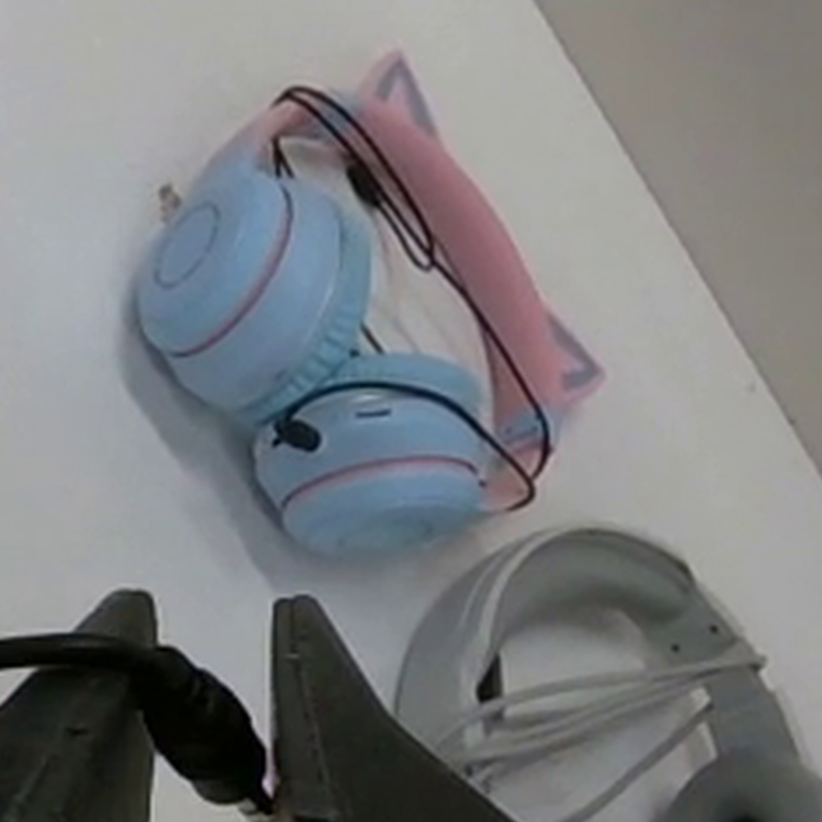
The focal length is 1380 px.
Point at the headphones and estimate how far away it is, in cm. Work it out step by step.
Position in the image: (379, 456)
Opposite edges: (238, 142), (474, 518)
Span in pixels = √((474 - 238)² + (518 - 142)²) = 444 px
Real span ≈ 15.4 cm
Depth = focal length · real span / span in pixels = 1380 · 15.4 / 444 = 47.9 cm
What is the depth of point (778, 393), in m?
0.734
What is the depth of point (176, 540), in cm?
46.7
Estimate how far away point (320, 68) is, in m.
0.592
